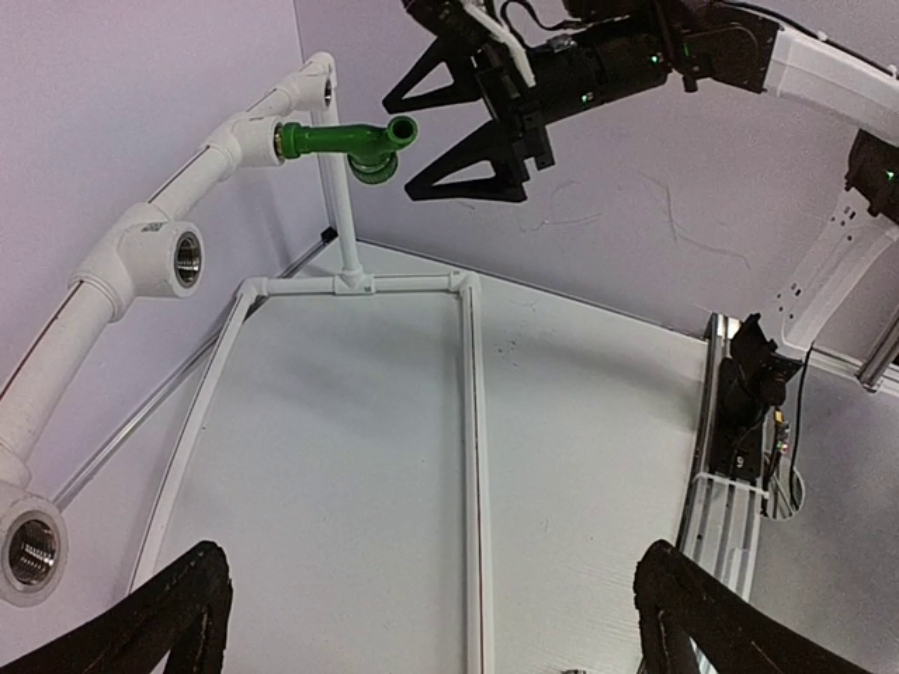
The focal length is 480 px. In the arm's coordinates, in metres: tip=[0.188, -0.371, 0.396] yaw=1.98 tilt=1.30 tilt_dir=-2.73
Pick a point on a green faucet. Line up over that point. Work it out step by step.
Green faucet: at (370, 148)
Spot straight below the gripper: below the picture
Error right in the picture ≈ -0.048 m
Error up in the picture ≈ 0.276 m
Picture right, in the arm's axes = (cos(yaw), sin(yaw)) = (cos(1.98), sin(1.98)) = (-0.398, 0.917)
Picture up, in the arm's axes = (-sin(yaw), cos(yaw)) = (-0.917, -0.398)
Move = error right × picture right + error up × picture up = -0.048 × (-0.398, 0.917) + 0.276 × (-0.917, -0.398) = (-0.234, -0.154) m
Goal = tip + move = (0.188, -0.371) + (-0.234, -0.154) = (-0.046, -0.525) m
Length of the move = √((-0.234)² + (-0.154)²) = 0.280 m
Lined up already (within 0.02 m)? 0.280 ≥ 0.02, so no
